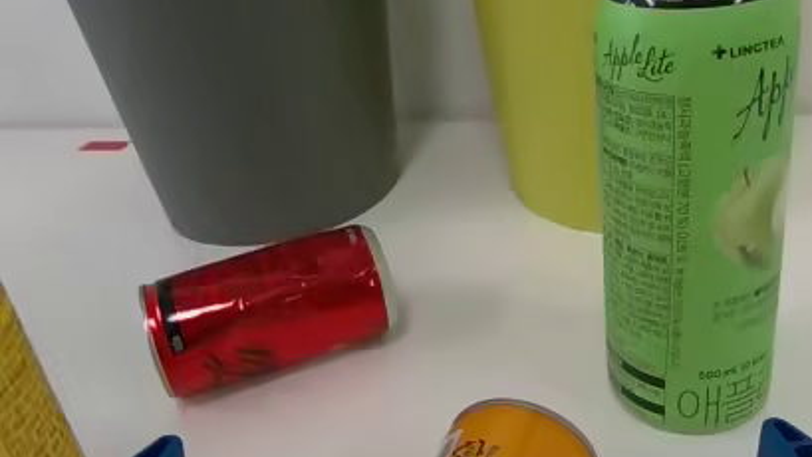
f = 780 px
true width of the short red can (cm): 5.5
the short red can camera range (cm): 33.1
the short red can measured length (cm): 10.1
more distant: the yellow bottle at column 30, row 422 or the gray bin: gray bin
